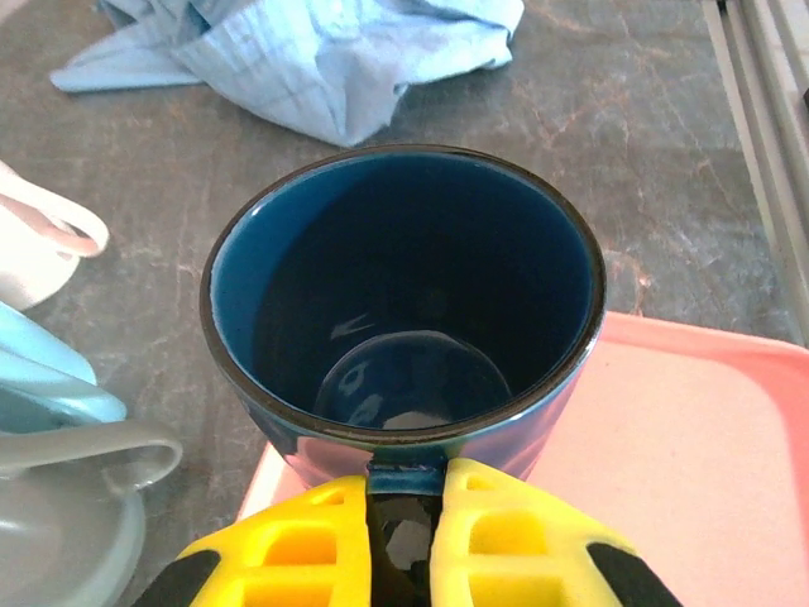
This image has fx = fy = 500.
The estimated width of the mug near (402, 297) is 8.2 centimeters.
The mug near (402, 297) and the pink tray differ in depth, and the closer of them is the mug.
